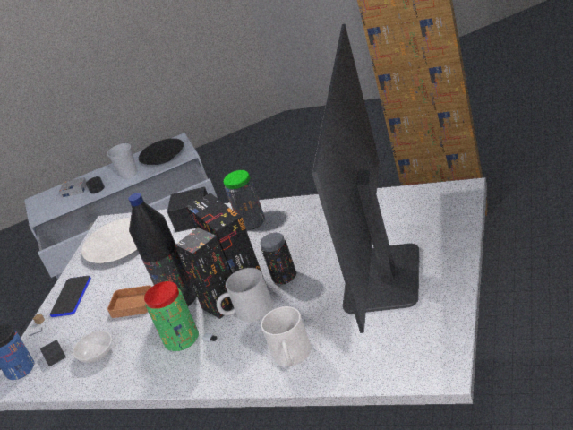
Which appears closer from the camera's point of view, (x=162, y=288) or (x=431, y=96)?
(x=162, y=288)

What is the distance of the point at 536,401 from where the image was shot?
8.598 feet

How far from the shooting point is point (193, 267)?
1975mm

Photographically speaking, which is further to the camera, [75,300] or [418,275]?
[75,300]

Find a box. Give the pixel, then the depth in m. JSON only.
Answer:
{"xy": [206, 269], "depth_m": 1.971}

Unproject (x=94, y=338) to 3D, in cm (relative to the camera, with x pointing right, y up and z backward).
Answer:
(-45.8, -29.4, -208.3)

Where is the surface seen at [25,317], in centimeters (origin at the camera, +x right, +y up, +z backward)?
(-110.7, -43.5, -370.4)

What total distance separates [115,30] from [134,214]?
2.350 m

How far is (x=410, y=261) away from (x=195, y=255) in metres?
0.493

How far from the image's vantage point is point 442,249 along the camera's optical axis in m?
2.029

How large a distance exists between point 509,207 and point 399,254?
4.979ft

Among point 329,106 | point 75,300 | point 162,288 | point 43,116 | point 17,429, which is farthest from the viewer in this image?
point 43,116

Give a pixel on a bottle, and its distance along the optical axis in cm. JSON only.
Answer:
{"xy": [158, 247], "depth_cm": 200.9}

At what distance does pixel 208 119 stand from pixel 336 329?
8.973ft

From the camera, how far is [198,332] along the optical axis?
79.06 inches

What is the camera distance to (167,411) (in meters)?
3.011

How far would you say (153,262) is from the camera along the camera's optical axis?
202.8cm

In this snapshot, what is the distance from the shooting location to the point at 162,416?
3.000m

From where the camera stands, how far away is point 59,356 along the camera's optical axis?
2.070m
